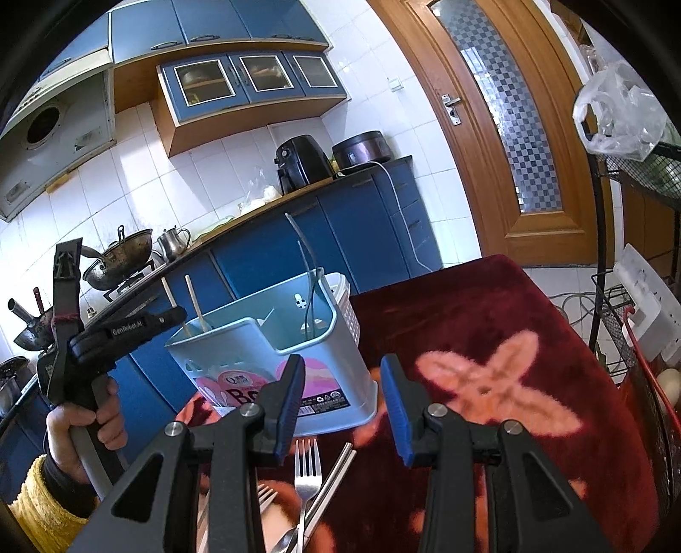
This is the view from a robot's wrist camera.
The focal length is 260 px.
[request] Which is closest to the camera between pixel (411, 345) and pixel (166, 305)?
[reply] pixel (411, 345)
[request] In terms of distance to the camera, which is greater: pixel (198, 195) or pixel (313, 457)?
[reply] pixel (198, 195)
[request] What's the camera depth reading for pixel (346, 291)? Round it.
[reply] roughly 32 centimeters
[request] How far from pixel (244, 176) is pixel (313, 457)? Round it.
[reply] roughly 140 centimeters
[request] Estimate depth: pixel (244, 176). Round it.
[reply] roughly 125 centimeters
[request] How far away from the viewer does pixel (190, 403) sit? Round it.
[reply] roughly 37 centimeters
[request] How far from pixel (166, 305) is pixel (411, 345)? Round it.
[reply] roughly 66 centimeters
